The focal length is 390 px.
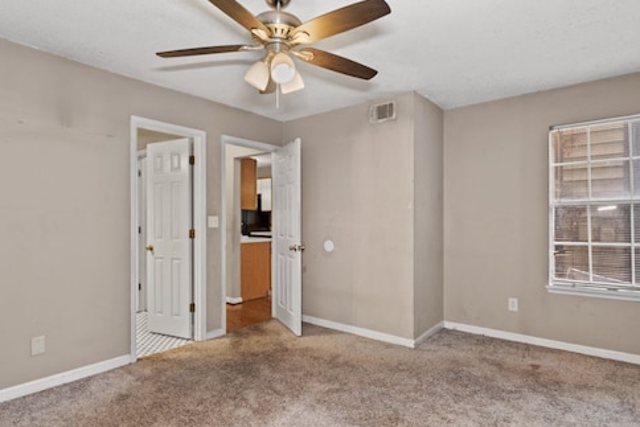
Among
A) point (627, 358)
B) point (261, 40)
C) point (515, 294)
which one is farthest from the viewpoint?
point (515, 294)

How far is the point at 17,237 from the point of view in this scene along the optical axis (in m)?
2.66

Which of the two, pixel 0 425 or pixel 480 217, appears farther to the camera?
pixel 480 217

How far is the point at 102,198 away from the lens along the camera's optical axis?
10.2 ft

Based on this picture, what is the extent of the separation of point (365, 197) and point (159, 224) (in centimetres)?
219

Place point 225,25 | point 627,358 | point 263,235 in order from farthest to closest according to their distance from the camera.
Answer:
point 263,235
point 627,358
point 225,25

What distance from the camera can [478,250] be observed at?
4.16m

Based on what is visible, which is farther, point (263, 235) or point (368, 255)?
point (263, 235)

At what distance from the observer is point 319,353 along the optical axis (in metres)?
3.52

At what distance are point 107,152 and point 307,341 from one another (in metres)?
2.47

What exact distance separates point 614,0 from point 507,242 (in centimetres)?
228

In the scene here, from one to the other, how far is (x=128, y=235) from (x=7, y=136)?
1.08 metres

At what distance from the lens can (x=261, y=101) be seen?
4022mm

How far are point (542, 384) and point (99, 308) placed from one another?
3423 millimetres

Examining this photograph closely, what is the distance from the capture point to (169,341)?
3855 millimetres

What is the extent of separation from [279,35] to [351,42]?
0.84 m

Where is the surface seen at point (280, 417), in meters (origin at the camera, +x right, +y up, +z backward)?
(-0.24, -1.25, -2.40)

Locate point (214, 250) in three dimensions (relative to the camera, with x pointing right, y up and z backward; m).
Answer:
(-1.07, -0.38, -3.98)

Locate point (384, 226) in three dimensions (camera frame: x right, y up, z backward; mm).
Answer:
(641, -133, -3954)

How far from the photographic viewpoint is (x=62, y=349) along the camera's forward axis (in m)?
2.85

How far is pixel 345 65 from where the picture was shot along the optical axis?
2.28m

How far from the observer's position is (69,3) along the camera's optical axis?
7.32 ft

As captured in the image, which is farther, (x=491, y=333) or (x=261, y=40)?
(x=491, y=333)
